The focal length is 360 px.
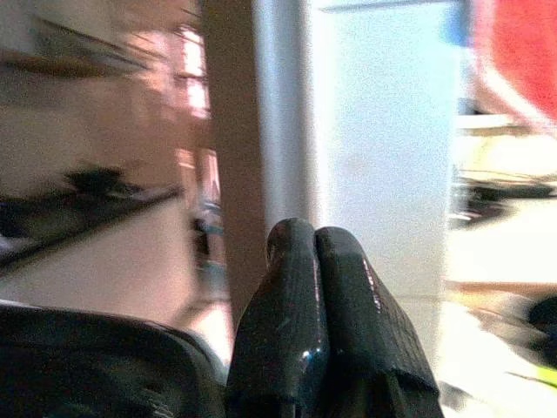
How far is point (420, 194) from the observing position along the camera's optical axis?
1.081 feet

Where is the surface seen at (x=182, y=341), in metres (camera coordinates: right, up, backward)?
(-0.087, -0.115, -0.310)

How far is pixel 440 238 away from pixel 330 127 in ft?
0.49

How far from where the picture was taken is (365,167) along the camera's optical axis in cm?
32.9

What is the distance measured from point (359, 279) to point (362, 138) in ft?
0.90

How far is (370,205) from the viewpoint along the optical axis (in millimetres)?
336

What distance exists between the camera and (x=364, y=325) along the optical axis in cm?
6.0

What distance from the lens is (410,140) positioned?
1.051 feet

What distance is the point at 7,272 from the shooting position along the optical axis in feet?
2.69

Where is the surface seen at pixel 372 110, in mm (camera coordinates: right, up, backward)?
(83, 93, -320)

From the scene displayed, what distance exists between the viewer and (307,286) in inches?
2.59

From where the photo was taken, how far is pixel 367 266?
0.08 metres

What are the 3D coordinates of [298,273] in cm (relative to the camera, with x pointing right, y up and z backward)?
(0.3, -1.2, -6.9)

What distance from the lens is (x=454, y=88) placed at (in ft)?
1.02
